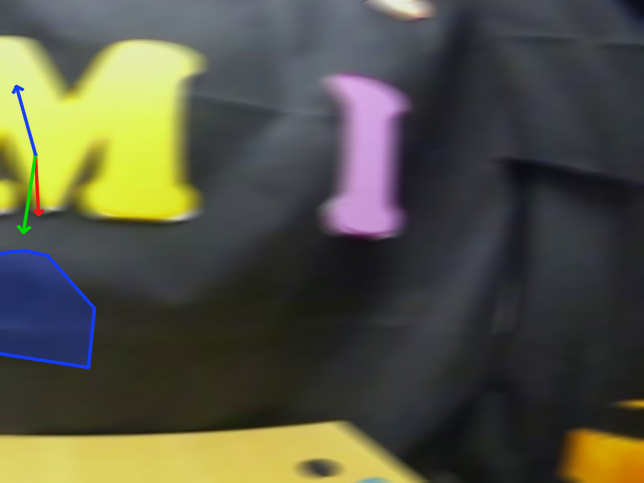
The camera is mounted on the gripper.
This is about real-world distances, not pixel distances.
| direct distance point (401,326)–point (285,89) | 46.9 cm. |
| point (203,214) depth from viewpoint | 57.6 cm. |
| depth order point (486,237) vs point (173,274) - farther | Point (486,237). |
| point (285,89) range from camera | 66.7 cm. |
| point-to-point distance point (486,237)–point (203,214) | 54.6 cm. |
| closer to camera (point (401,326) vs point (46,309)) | Point (46,309). |
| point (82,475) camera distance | 39.8 cm. |
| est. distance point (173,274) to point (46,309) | 17.1 cm. |
